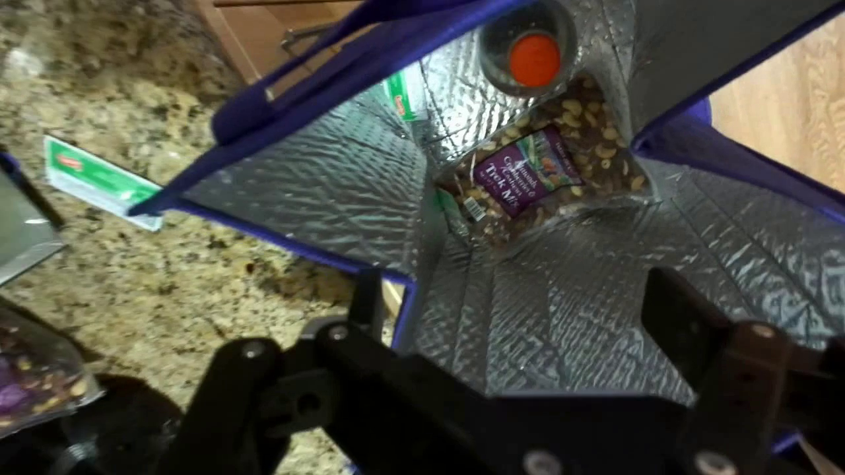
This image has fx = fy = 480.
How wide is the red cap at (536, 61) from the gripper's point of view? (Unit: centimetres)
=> about 4.9 centimeters
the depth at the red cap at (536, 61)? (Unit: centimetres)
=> about 47.9 centimeters
